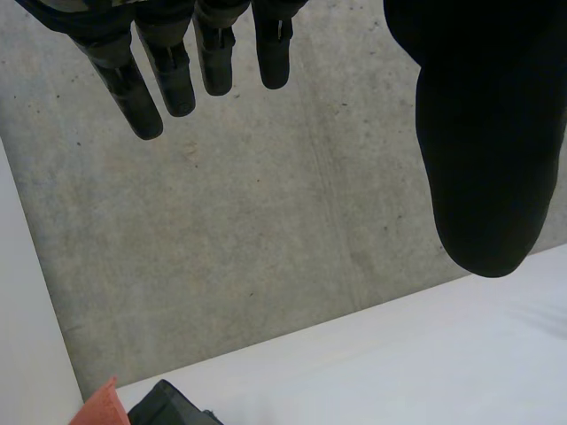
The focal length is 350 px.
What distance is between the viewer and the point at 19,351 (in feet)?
1.79

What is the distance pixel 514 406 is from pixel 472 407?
0.128ft

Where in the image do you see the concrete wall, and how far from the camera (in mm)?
(266,222), 704 mm

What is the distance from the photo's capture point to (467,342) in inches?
19.53

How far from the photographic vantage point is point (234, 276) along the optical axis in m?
0.70

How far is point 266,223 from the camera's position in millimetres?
704

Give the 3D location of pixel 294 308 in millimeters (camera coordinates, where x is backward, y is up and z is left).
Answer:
(-718, -192, -21)

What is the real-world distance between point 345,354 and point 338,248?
0.754 feet

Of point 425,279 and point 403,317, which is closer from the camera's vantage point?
point 403,317

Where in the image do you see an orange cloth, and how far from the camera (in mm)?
[99, 407], 390 mm

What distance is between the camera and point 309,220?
0.72 metres

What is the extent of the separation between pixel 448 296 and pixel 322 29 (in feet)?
1.95

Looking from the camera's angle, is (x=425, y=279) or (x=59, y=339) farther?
(x=425, y=279)

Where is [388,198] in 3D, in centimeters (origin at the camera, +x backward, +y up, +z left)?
(-73.9, 3.6, -22.1)

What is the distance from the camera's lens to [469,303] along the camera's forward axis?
0.62 metres

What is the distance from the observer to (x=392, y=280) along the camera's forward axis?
2.451 feet

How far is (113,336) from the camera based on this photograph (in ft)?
2.19

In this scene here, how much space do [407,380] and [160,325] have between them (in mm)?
464
